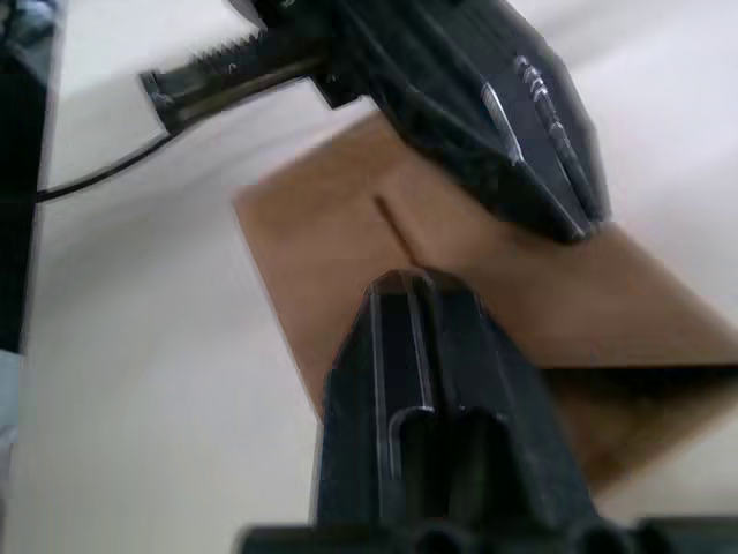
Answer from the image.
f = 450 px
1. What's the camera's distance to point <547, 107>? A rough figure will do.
8 centimetres
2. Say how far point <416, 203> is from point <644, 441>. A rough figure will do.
7 centimetres
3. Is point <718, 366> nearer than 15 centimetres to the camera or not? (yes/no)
yes
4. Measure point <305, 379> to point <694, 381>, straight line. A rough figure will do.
8 centimetres
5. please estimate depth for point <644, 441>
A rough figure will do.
7 centimetres
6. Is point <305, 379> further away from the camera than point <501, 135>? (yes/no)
yes
